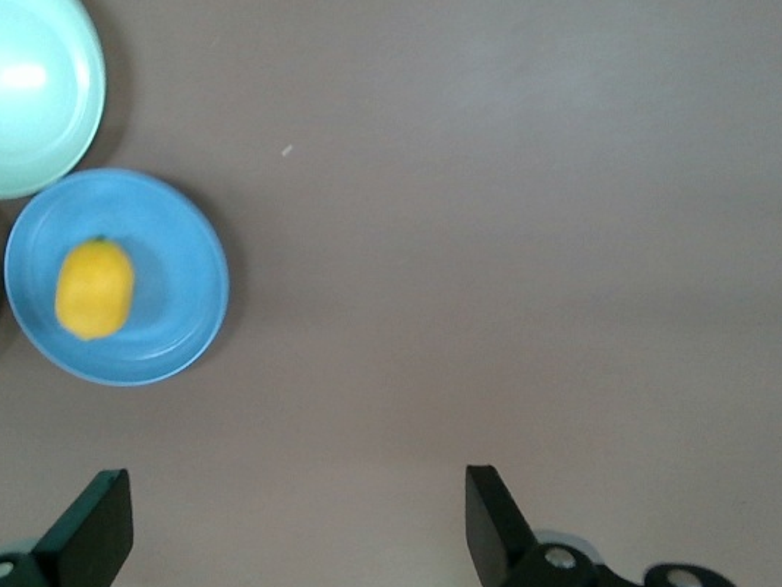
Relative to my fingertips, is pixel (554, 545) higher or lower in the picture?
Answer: lower
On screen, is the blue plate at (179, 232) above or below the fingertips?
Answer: above
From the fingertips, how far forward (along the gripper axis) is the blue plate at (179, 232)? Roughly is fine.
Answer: 35 centimeters
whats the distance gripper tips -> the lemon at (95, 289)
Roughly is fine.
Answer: 36 centimeters
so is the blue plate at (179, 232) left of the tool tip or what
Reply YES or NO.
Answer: YES
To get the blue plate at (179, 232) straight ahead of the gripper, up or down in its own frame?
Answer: up
